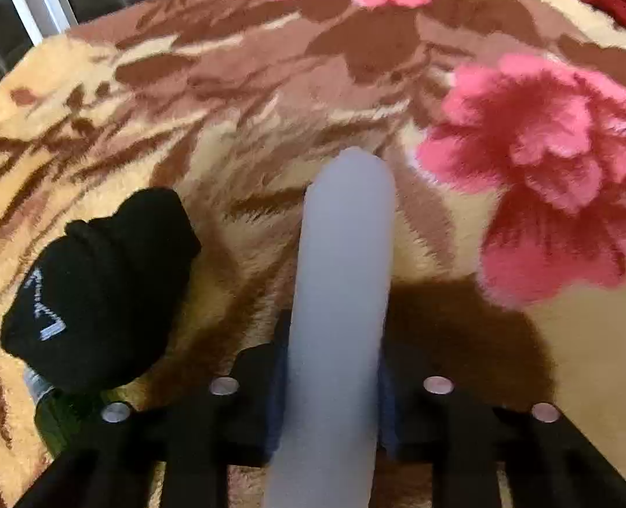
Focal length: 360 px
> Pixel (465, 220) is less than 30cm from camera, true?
Yes
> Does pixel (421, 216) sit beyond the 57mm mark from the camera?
Yes
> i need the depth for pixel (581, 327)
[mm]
Depth: 109mm.
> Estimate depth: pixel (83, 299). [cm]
Somewhere near 8.5cm.
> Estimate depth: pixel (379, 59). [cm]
Somewhere near 19.6cm.
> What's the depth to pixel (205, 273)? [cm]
Depth: 13.6cm.
